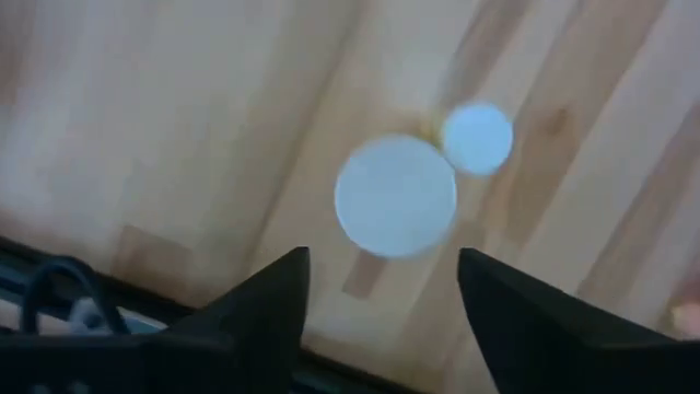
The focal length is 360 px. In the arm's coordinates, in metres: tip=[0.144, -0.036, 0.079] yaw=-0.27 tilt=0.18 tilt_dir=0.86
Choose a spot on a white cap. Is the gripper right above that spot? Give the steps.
White cap: at (395, 186)
Spot straight below the gripper: (377, 243)
Gap right in the picture ~ 0.006 m
Gap up in the picture ~ 0.022 m
Picture right, in the arm's axes = (cos(yaw), sin(yaw)) = (cos(-0.27), sin(-0.27)) = (0.964, -0.267)
Picture up, in the arm's axes = (-sin(yaw), cos(yaw)) = (0.267, 0.964)
Move = gap right * picture right + gap up * picture up = 0.006 * (0.964, -0.267) + 0.022 * (0.267, 0.964) = (0.012, 0.020) m
Target = tip + move = (0.144, -0.036) + (0.012, 0.020) = (0.156, -0.016) m
Distance to move = sqrt(0.012**2 + 0.020**2) = 0.023 m
Lined up (within 0.02 m)? 0.023 >= 0.02, so no
